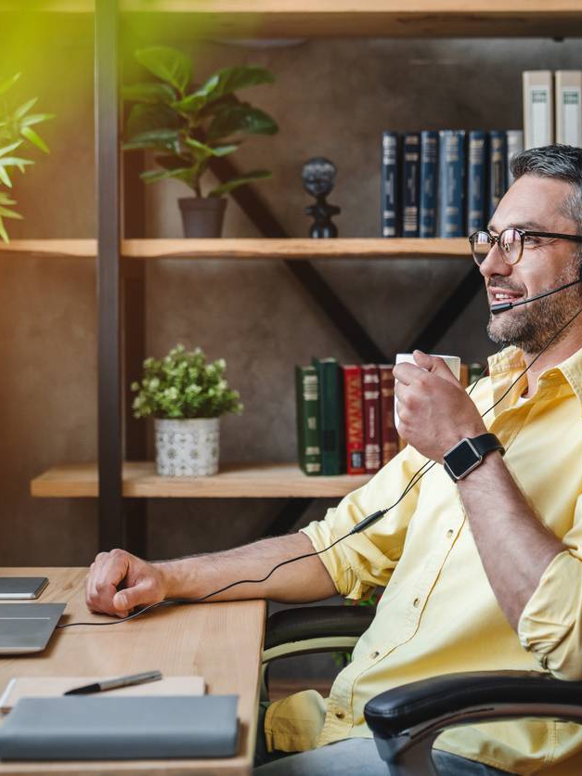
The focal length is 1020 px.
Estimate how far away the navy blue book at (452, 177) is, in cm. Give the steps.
Edge pixels: (452, 130), (451, 238)
Physical span ≈ 23.2 cm
Apparent span = √((452 − 451)² + (238 − 130)²) = 108 px
Distance from the camera = focal length × physical span / apparent span = 1020 × 23.2 / 108 = 219.1 cm
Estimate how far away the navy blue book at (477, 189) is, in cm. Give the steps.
Edge pixels: (477, 130), (475, 232)
Physical span ≈ 21.9 cm
Apparent span = √((477 − 475)² + (232 − 130)²) = 102 px
Distance from the camera = focal length × physical span / apparent span = 1020 × 21.9 / 102 = 219.0 cm
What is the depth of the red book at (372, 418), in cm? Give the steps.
Edge pixels: (371, 364), (373, 473)
Physical span ≈ 23.8 cm
Apparent span = √((373 − 371)² + (473 − 364)²) = 109 px
Distance from the camera = focal length × physical span / apparent span = 1020 × 23.8 / 109 = 222.7 cm
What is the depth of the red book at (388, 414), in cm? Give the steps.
Edge pixels: (388, 364), (391, 459)
Physical span ≈ 20.7 cm
Apparent span = √((391 − 388)² + (459 − 364)²) = 95 px
Distance from the camera = focal length × physical span / apparent span = 1020 × 20.7 / 95 = 222.3 cm
